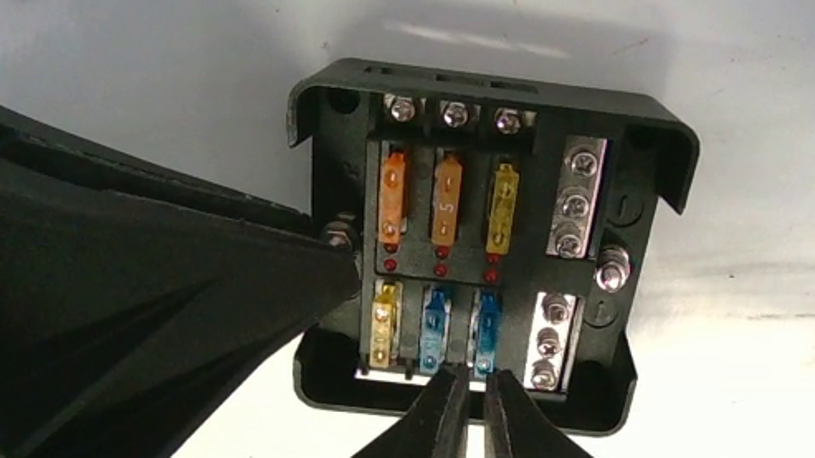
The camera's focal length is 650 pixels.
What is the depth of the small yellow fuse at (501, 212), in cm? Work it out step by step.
Physical size ≈ 2.1 cm
Edges: (495, 254), (509, 164)
Size in pixels = √((509 - 495)² + (254 - 164)²) = 91 px
Depth = focal length · physical size / size in pixels = 650 · 2.1 / 91 = 15.0 cm
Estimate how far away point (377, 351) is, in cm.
17.3
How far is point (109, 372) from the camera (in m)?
0.112
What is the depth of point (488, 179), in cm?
15.2
